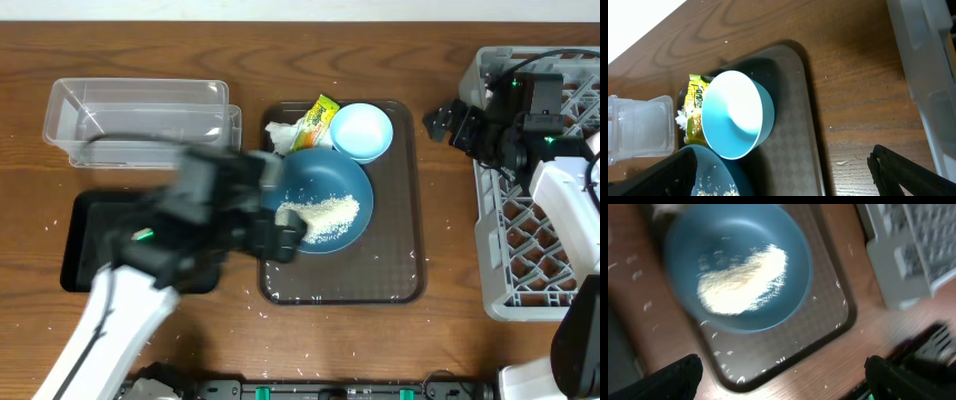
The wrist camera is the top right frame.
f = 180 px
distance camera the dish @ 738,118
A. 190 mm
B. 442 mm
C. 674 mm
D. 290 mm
D.
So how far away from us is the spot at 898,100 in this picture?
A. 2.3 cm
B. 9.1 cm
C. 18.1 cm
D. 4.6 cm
C.
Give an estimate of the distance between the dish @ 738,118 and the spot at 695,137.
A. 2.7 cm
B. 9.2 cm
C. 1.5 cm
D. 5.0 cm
B.
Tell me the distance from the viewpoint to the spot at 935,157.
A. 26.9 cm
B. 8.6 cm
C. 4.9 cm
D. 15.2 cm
D.
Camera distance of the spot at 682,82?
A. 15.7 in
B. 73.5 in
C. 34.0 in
A.
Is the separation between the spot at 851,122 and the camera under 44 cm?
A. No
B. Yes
B.
